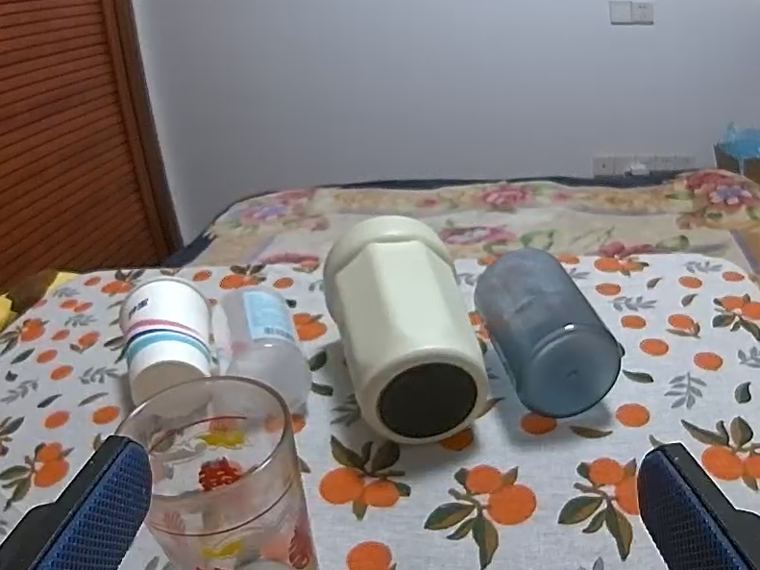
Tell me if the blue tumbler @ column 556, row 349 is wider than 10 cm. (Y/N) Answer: N
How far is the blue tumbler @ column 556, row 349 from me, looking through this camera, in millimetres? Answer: About 305 mm from the camera.
